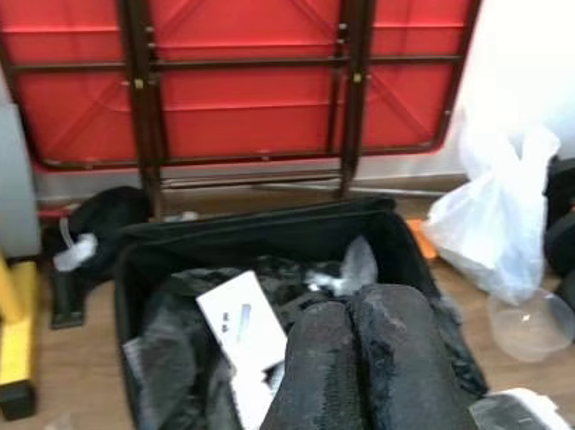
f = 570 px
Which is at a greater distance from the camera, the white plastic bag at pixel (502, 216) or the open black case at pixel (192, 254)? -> white plastic bag
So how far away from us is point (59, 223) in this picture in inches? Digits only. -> 49.0
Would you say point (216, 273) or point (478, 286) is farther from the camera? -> point (478, 286)
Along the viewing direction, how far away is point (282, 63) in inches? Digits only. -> 42.1
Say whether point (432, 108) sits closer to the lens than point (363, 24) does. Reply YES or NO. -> NO
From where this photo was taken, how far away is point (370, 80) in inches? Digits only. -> 44.2
